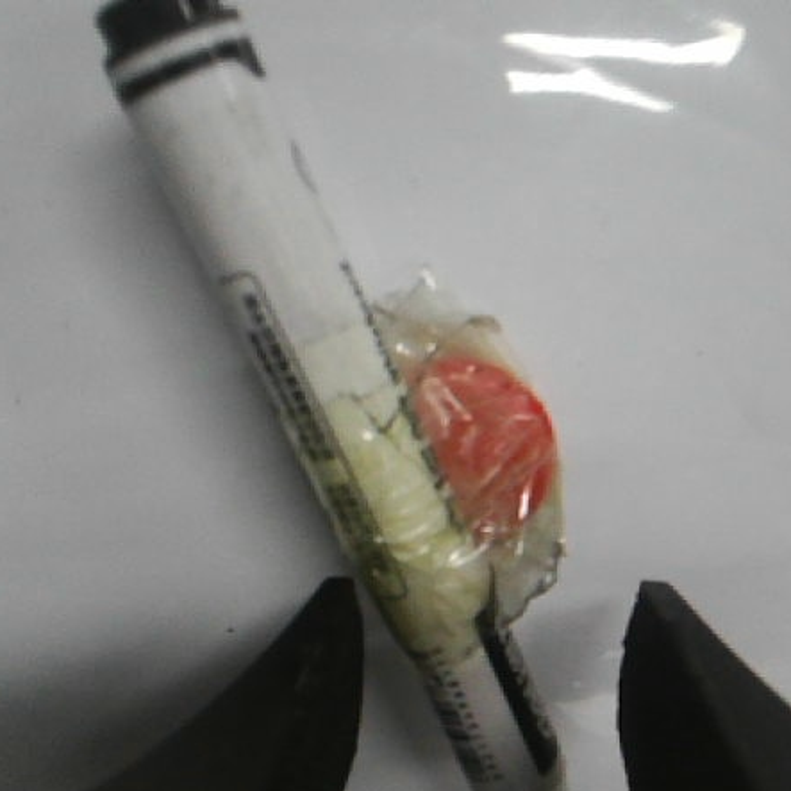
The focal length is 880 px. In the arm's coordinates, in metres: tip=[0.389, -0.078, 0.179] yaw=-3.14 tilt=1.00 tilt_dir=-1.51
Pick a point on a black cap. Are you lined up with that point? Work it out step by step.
Black cap: pixel (124, 27)
Where the gripper would land if it went straight down: (492, 643)
Error right in the picture ≈ -0.035 m
Error up in the picture ≈ 0.040 m
Picture right, in the arm's axes = (cos(yaw), sin(yaw)) = (cos(-3.14), sin(-3.14)) = (-1.000, -0.002)
Picture up, in the arm's axes = (-sin(yaw), cos(yaw)) = (0.002, -1.000)
Move = error right · picture right + error up · picture up = -0.035 · (-1.000, -0.002) + 0.040 · (0.002, -1.000) = (0.035, -0.040) m
Target = tip + move = (0.389, -0.078) + (0.035, -0.040) = (0.424, -0.118) m
Length of the move = √(0.035² + (-0.040)²) = 0.053 m
Lined up (within 0.02 m)? 0.053 ≥ 0.02, so no
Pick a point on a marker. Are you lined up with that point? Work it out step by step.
Marker: pixel (183, 66)
Where the gripper would land if it went straight down: (492, 643)
Error right in the picture ≈ -0.029 m
Error up in the picture ≈ 0.037 m
Picture right, in the arm's axes = (cos(yaw), sin(yaw)) = (cos(-3.14), sin(-3.14)) = (-1.000, -0.002)
Picture up, in the arm's axes = (-sin(yaw), cos(yaw)) = (0.002, -1.000)
Move = error right · picture right + error up · picture up = -0.029 · (-1.000, -0.002) + 0.037 · (0.002, -1.000) = (0.029, -0.037) m
Target = tip + move = (0.389, -0.078) + (0.029, -0.037) = (0.418, -0.115) m
Length of the move = √(0.029² + (-0.037)²) = 0.047 m
Lined up (within 0.02 m)? 0.047 ≥ 0.02, so no
